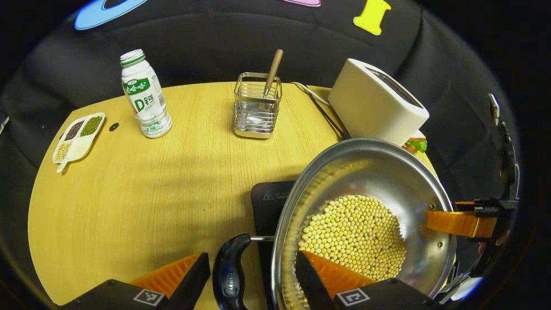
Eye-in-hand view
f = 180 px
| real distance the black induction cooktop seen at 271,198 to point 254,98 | 0.17 m. |
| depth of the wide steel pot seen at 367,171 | 0.21 m. |
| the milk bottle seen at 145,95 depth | 0.22 m. |
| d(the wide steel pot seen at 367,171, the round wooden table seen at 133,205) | 0.35 m. |
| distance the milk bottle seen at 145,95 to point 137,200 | 0.19 m. |
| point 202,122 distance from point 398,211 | 0.40 m. |
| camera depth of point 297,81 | 0.52 m. |
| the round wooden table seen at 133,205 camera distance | 0.20 m. |
